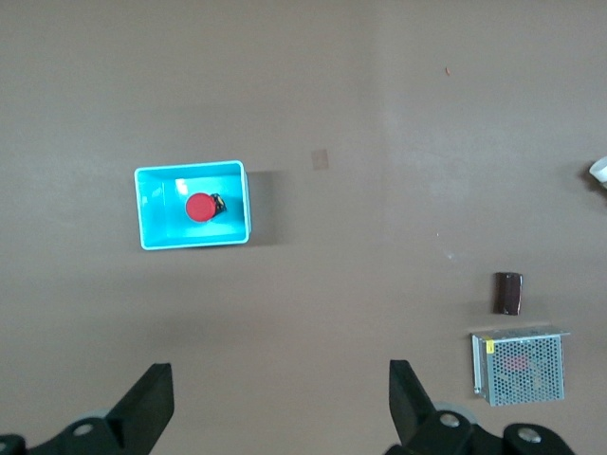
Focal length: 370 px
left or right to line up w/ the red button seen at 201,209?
left
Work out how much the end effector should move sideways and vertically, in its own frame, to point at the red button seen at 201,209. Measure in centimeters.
left by 12.6 centimeters, up by 6.4 centimeters
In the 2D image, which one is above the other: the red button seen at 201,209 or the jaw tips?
the red button seen at 201,209
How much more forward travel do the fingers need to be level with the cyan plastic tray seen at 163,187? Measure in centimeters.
39.0 centimeters
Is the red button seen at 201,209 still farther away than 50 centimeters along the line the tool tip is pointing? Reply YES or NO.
NO
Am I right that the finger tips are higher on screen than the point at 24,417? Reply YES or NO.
YES
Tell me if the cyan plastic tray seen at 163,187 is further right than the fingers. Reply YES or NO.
NO
